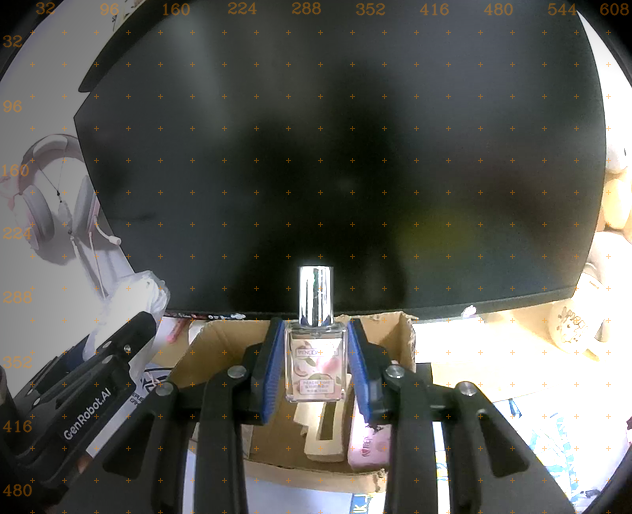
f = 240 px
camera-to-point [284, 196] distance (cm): 18.8
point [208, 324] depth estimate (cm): 27.5
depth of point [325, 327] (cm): 12.0
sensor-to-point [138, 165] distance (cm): 19.2
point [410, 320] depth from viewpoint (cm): 21.4
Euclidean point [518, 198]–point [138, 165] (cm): 35.9
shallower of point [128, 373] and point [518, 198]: point [128, 373]
